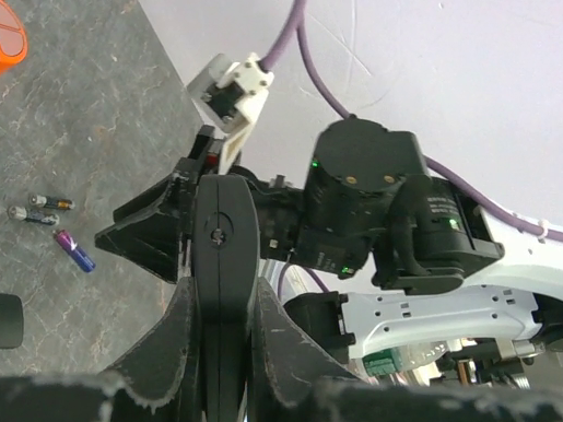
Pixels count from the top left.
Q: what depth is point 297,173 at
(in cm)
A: 79.1 cm or so.
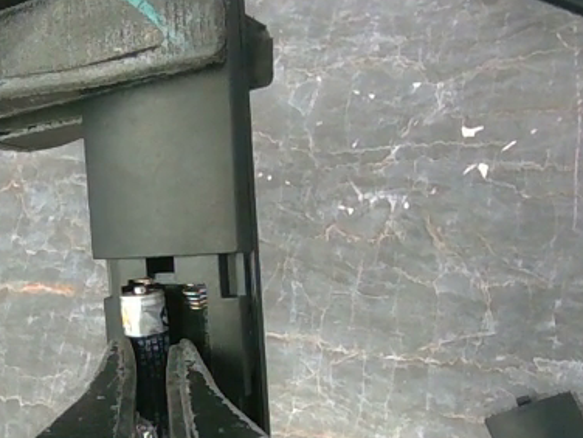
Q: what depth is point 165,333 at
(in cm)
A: 13.9 cm or so.
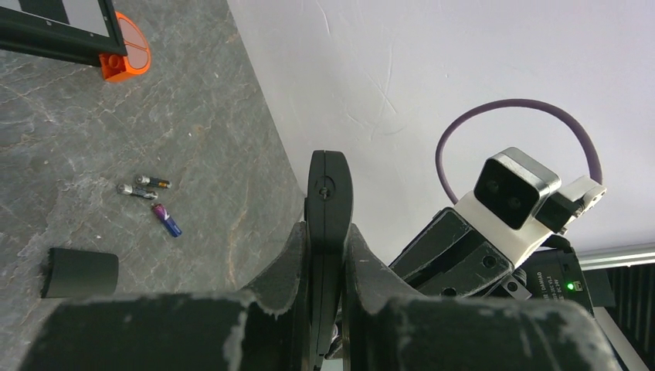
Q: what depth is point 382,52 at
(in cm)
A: 65.8 cm or so.
